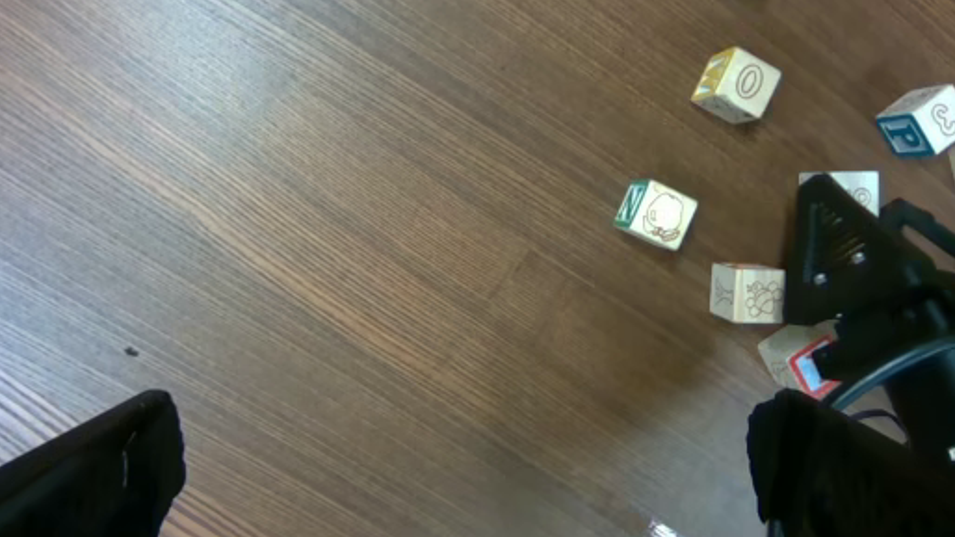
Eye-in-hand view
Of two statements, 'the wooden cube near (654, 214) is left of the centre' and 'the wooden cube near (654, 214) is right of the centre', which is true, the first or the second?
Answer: the second
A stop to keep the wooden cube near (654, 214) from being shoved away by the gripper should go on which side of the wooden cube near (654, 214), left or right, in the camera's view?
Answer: right
